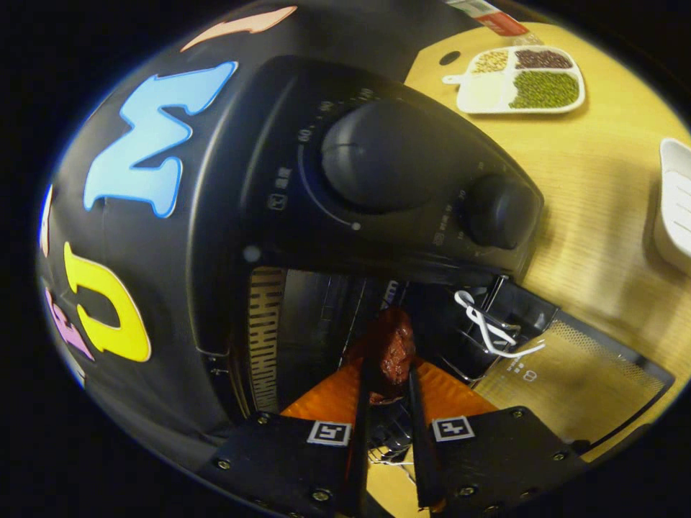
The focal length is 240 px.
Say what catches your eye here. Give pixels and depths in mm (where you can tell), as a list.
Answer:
- bench (609,216)
- oven (322,216): 66 mm

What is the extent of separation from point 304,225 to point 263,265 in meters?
0.019

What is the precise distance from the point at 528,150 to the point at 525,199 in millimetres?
102

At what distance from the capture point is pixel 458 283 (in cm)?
10.7

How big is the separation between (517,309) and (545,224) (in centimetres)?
7.6

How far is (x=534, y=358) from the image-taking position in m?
0.092

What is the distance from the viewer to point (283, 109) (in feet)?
0.161

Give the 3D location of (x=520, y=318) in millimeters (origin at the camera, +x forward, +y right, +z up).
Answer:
(99, 99, -39)

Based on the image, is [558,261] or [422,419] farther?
[558,261]

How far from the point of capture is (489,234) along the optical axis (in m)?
0.081

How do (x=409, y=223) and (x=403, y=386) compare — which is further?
(x=403, y=386)

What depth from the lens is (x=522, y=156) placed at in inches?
4.92

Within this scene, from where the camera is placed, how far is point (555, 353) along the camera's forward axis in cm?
7.9

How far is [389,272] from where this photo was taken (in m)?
0.085

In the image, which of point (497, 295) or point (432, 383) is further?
point (497, 295)

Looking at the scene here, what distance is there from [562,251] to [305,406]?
18.2 centimetres

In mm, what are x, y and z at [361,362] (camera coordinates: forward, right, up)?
(117, 7, -65)

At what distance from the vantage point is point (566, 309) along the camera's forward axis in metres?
0.094
